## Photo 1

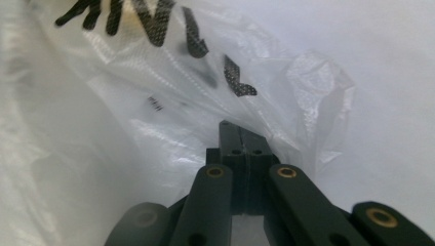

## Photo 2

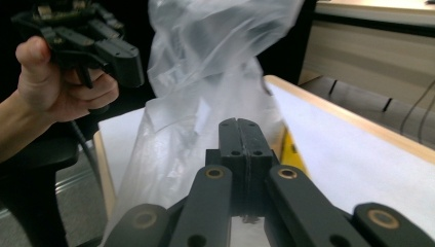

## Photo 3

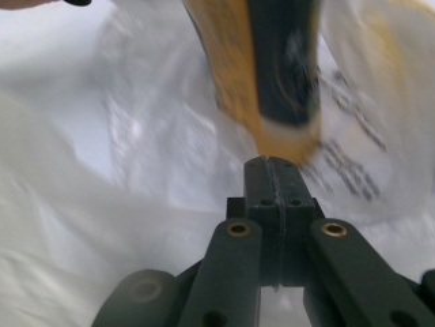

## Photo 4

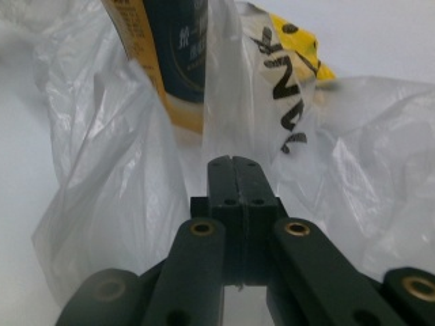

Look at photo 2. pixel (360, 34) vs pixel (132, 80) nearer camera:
Pixel (132, 80)
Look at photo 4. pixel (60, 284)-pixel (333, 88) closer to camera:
Pixel (60, 284)
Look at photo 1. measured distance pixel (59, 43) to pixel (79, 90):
38mm
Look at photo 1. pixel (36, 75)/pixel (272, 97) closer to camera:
Pixel (272, 97)
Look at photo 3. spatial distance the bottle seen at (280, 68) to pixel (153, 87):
154mm
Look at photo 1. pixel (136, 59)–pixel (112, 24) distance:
27mm
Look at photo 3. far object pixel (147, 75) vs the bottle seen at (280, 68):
Pixel (147, 75)
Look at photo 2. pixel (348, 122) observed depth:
507mm
